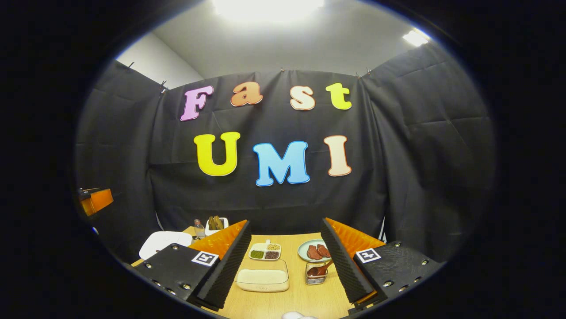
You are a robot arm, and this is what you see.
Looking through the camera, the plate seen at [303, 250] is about 56.8 centimetres away.
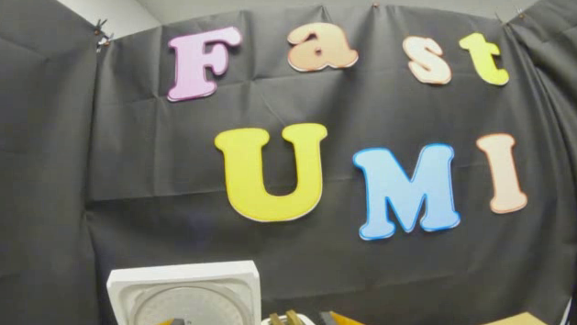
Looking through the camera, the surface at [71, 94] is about 88.6 centimetres away.
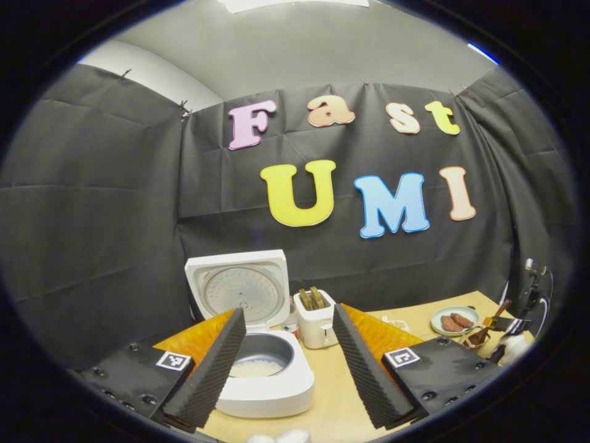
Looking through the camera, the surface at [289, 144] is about 93.6 centimetres away.
